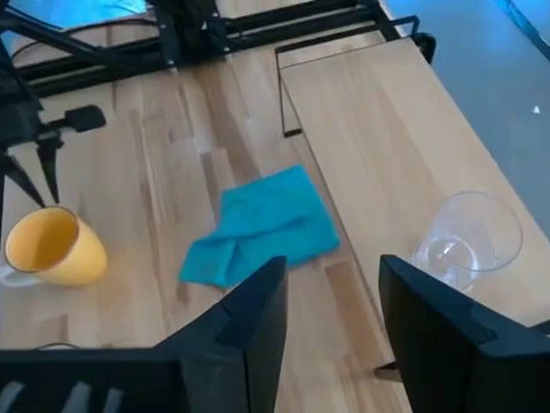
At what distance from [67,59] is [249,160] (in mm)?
434

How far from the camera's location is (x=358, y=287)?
0.513 meters

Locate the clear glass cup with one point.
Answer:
[468, 241]

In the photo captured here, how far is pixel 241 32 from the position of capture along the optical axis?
2.519ft

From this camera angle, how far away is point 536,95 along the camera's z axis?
68.04 inches

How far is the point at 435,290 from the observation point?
7.8 centimetres

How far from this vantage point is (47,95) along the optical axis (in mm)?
734

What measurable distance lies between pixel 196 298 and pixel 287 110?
36.1 cm

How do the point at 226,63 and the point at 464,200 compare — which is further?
the point at 226,63

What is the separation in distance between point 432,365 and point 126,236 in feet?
1.862

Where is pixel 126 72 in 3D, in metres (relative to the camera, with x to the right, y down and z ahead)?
(-0.286, -0.259, 0.739)

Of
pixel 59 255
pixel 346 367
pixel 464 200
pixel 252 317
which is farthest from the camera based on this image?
pixel 59 255

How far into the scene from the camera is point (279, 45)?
75.9 centimetres

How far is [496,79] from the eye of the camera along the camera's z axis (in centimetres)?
179.4

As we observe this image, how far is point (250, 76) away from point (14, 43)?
0.508m

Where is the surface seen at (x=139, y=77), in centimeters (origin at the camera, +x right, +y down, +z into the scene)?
(-26.4, -25.2, 74.4)

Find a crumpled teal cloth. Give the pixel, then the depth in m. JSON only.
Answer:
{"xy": [261, 235], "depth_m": 0.542}

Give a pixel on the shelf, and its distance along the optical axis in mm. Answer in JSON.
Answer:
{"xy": [410, 138], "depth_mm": 443}

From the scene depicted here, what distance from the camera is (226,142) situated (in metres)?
0.649
